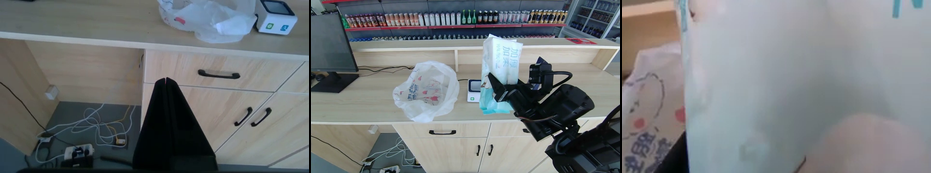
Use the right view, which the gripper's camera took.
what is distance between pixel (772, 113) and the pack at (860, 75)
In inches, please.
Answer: 0.7 in
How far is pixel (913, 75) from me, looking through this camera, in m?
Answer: 0.071 m
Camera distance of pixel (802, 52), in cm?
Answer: 7.4 cm
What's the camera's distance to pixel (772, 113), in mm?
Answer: 75 mm
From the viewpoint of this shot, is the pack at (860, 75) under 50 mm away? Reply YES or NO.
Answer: NO
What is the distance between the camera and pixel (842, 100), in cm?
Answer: 7.4 cm
